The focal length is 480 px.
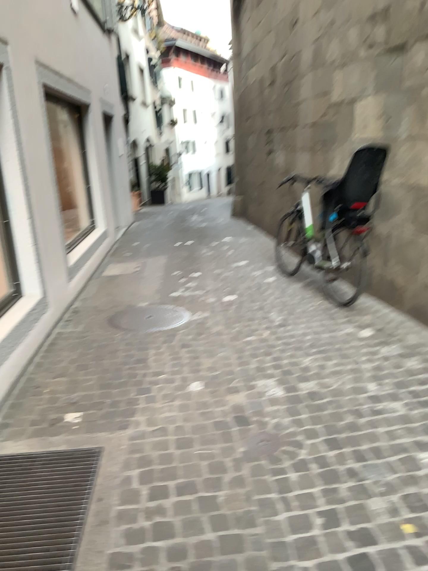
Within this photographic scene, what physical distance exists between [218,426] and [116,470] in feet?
1.91

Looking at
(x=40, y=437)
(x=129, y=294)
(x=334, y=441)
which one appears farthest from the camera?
(x=129, y=294)

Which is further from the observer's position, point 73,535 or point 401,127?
point 401,127

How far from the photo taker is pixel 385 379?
283 centimetres

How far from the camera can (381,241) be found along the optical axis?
3912mm

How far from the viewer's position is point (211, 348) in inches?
138

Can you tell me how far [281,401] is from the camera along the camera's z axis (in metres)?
2.72

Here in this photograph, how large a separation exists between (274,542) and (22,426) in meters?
1.56

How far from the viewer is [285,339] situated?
3.54 metres

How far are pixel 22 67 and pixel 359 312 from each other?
3.25 m

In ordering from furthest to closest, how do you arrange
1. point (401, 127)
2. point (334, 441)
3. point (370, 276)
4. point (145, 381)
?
point (370, 276)
point (401, 127)
point (145, 381)
point (334, 441)

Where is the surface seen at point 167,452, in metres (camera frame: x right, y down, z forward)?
(-0.24, 0.84, 2.35)

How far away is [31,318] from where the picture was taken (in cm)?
349

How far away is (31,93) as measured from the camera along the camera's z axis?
377 centimetres

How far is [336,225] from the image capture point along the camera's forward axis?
4.03 meters

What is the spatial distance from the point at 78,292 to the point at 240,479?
3.14 meters

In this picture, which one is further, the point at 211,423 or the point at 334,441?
the point at 211,423

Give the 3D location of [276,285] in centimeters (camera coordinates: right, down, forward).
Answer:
(62, 2, 482)

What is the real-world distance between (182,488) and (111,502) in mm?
311

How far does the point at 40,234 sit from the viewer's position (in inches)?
151

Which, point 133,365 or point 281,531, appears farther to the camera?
point 133,365

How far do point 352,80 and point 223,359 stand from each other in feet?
9.62

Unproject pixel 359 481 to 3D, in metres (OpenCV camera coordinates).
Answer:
(0.62, 0.85, 2.05)
